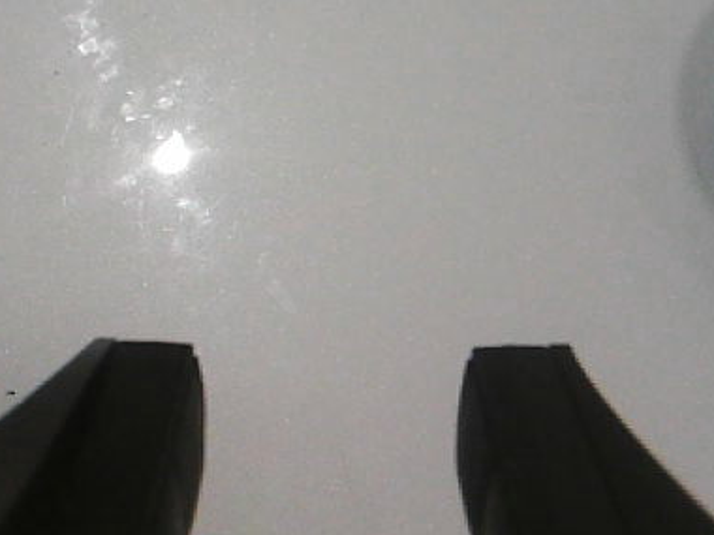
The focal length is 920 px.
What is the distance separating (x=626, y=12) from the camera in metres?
0.39

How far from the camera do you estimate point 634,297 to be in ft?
1.12

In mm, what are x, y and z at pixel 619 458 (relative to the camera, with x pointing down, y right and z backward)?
(19, 26, -94)

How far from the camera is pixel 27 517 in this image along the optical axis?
82 millimetres

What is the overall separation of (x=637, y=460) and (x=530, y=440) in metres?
0.01

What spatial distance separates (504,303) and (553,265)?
0.02 meters

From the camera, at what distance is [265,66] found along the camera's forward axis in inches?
14.88

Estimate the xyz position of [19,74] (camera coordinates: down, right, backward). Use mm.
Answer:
(-80, -140, -375)

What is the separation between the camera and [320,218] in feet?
1.16

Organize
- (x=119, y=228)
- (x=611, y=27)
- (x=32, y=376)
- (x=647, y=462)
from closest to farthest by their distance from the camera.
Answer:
(x=647, y=462)
(x=32, y=376)
(x=119, y=228)
(x=611, y=27)

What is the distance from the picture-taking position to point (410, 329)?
1.104 ft

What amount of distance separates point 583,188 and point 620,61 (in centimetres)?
6.3

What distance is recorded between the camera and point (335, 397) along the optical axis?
32.7 cm

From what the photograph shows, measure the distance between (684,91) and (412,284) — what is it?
14.1 centimetres

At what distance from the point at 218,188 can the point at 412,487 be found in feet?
0.43

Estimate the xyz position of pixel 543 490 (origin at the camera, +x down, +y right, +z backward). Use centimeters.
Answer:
(2.1, 1.8, -9.0)

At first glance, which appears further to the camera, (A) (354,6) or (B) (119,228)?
(A) (354,6)

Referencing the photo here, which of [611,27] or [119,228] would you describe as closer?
[119,228]

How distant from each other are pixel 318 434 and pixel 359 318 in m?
0.04

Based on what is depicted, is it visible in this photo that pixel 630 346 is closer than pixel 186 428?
No

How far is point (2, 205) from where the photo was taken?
0.35m

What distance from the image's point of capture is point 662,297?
0.34 metres

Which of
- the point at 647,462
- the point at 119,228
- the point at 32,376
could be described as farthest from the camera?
the point at 119,228
